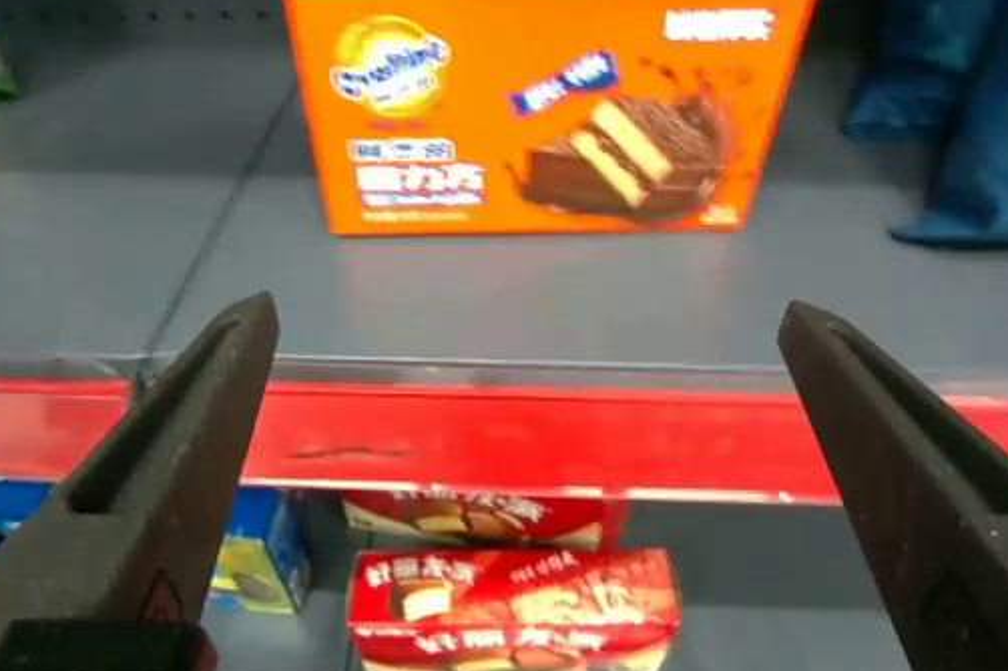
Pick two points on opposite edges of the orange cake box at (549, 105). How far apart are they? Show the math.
Actual size ≈ 17.3 cm
Endpoints: (306, 105), (780, 105)
Size in pixels = 780 - 306 = 474 px
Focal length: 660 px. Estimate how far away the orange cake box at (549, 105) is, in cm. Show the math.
Distance from the camera = focal length × actual size / size in pixels = 660 × 17.3 / 474 = 24.1 cm
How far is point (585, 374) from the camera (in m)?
0.218
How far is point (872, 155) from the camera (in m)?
0.316
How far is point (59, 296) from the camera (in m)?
0.257
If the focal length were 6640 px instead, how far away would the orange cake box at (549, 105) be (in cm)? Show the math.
Distance from the camera = focal length × actual size / size in pixels = 6640 × 17.3 / 474 = 242.3 cm
